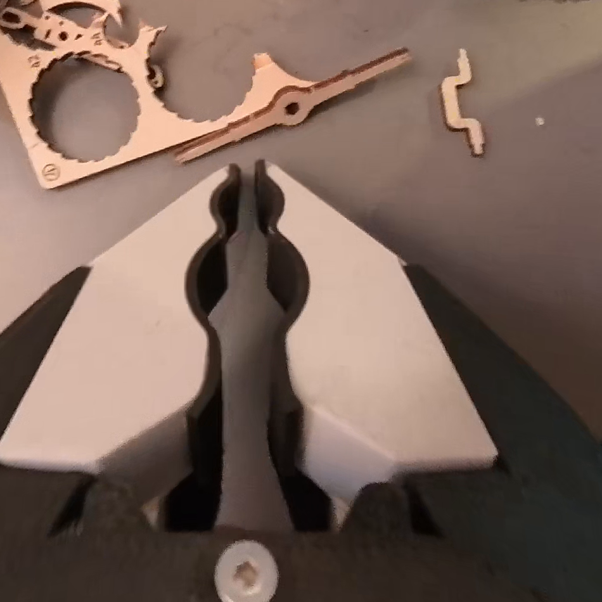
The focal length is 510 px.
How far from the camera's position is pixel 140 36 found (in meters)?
0.137

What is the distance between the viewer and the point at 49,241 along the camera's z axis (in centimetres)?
14.6

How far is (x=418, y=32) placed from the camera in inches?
6.02

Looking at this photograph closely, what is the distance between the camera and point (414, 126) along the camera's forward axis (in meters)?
0.155

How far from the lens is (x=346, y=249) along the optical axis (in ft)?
0.330

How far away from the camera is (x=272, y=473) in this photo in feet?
0.511

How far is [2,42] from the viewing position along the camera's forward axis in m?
0.132

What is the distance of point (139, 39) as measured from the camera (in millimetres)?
137

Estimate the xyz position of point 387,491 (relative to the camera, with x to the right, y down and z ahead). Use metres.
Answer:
(0.009, 0.021, 0.065)

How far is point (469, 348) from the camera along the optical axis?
0.273ft
